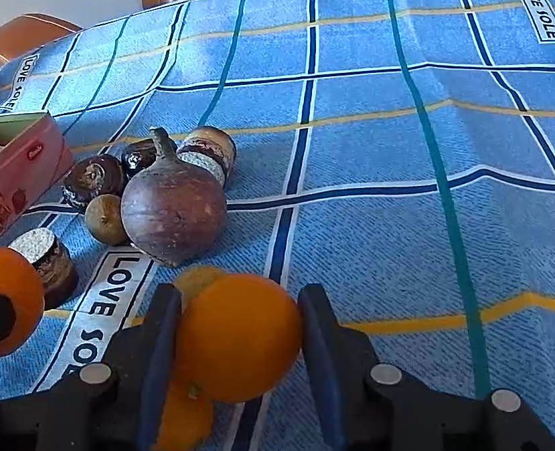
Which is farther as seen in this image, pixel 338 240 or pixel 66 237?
pixel 66 237

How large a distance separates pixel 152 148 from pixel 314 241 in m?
0.12

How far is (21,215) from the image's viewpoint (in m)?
0.25

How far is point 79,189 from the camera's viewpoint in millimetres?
228

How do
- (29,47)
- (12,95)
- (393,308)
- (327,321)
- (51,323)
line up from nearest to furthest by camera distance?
(327,321) → (393,308) → (51,323) → (12,95) → (29,47)

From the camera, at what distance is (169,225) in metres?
0.17

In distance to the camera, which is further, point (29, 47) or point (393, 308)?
point (29, 47)

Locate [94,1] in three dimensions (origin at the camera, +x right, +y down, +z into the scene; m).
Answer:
(-1.099, -1.355, 2.049)

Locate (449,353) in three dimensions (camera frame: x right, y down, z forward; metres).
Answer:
(0.060, 0.045, 0.129)

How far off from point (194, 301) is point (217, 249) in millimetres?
85

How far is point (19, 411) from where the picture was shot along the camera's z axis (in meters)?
0.07

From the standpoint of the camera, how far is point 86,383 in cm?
7.2

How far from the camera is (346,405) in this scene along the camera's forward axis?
7.6cm

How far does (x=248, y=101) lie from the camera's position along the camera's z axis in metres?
0.31

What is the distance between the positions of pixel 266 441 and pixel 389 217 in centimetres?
11.2

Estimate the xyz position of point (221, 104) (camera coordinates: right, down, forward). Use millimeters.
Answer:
(-44, -97, 316)

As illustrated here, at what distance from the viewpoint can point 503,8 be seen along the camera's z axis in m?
0.31

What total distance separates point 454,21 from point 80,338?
38.1 centimetres

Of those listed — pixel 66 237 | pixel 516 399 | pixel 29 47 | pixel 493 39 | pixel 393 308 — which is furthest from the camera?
pixel 29 47

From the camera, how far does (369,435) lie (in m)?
0.07

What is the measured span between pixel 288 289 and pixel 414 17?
298mm

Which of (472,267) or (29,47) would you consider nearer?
(472,267)

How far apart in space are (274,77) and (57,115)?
242 millimetres
